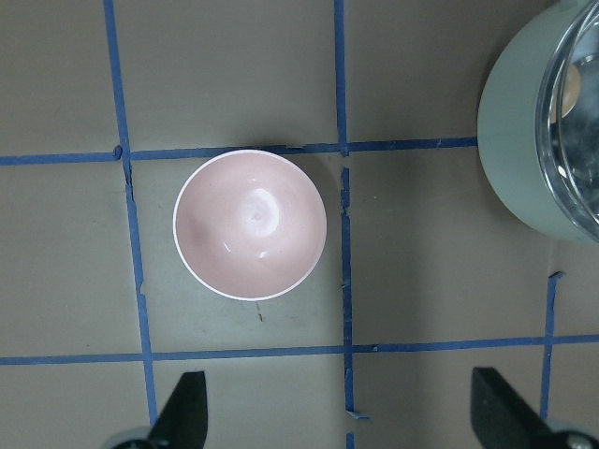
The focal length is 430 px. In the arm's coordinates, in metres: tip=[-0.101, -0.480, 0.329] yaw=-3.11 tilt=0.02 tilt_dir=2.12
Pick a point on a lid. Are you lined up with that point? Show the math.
Lid: pixel (575, 133)
Where the gripper would land: (313, 246)
Gap right in the picture ≈ 0.263 m
Gap up in the picture ≈ 0.108 m
Picture right, in the arm's axes = (cos(yaw), sin(yaw)) = (cos(-3.11), sin(-3.11)) = (-1.000, -0.032)
Picture up, in the arm's axes = (-sin(yaw), cos(yaw)) = (0.032, -1.000)
Move = gap right × picture right + gap up × picture up = 0.263 × (-1.000, -0.032) + 0.108 × (0.032, -1.000) = (-0.260, -0.116) m
Goal = tip + move = (-0.101, -0.480) + (-0.260, -0.116) = (-0.361, -0.596) m
Distance to move = √((-0.260)² + (-0.116)²) = 0.285 m
Lined up (within 0.02 m)? 0.285 ≥ 0.02, so no
